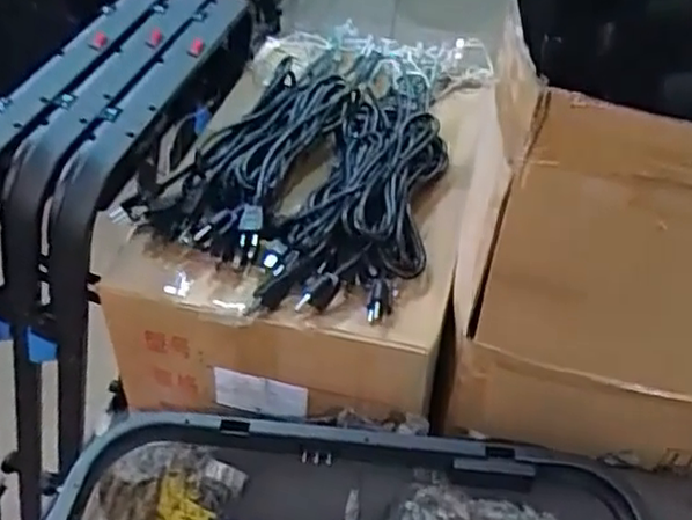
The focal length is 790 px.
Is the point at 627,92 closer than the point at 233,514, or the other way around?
the point at 627,92

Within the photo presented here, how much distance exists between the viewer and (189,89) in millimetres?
1180

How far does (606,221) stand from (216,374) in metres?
0.44

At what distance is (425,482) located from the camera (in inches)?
28.02

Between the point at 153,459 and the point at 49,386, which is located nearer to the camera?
the point at 153,459

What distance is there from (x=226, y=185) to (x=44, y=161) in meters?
0.18

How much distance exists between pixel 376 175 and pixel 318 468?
333 mm

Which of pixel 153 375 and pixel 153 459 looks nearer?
pixel 153 459

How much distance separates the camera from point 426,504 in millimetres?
694

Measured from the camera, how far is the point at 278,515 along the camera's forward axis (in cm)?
72.1

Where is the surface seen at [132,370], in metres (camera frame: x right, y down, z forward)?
(-0.231, 0.119, 0.862)

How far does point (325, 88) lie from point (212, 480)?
0.52m

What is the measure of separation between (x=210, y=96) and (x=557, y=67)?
0.69 meters

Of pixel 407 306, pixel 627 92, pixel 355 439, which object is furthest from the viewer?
pixel 407 306

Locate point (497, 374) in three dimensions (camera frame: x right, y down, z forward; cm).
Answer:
(14.1, 10.7, 73.6)

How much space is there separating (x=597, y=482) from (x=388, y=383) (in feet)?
0.69

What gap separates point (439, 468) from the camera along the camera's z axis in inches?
27.91

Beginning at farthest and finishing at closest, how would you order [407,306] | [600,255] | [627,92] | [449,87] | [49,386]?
1. [449,87]
2. [49,386]
3. [407,306]
4. [600,255]
5. [627,92]

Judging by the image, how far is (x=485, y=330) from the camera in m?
0.71

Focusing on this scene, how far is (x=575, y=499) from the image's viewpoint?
0.69 m

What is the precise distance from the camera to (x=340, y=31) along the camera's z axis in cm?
117.1

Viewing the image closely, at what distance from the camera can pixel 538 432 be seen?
767 mm

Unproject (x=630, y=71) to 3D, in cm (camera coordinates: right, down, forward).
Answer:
(19.2, -12.7, 53.2)
